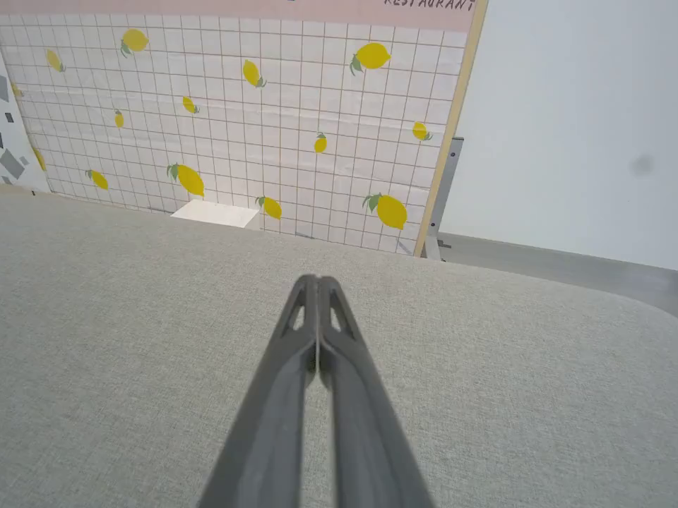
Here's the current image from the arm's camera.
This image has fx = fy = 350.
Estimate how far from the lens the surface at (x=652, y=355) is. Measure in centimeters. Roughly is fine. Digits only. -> 36
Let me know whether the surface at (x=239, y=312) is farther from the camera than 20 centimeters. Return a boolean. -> true
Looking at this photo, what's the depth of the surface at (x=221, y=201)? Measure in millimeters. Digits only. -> 999
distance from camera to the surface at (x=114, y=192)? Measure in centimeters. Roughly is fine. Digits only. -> 105
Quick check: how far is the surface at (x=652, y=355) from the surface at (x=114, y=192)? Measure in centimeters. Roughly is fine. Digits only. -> 127
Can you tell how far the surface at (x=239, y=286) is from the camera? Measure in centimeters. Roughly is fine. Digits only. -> 35
